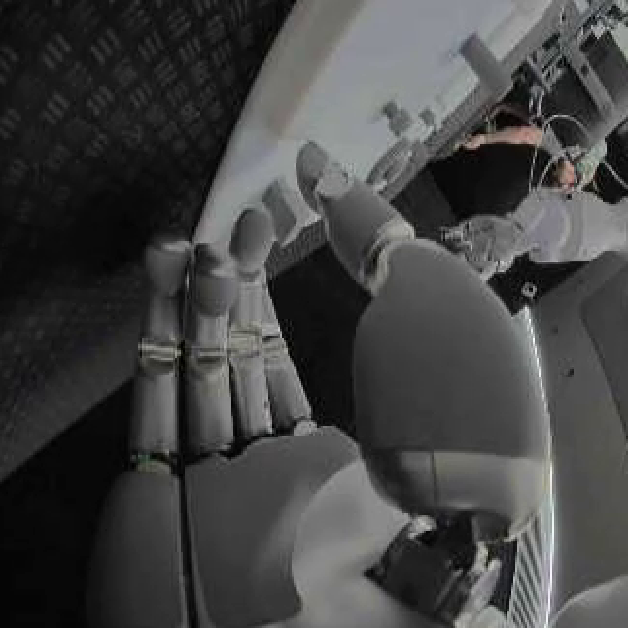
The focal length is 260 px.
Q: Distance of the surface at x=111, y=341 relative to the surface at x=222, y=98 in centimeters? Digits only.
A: 13.5
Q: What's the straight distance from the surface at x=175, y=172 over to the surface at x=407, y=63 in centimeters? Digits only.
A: 11.1
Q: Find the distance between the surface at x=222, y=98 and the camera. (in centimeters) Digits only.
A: 7.4
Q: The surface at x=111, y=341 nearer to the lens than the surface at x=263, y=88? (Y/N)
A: N
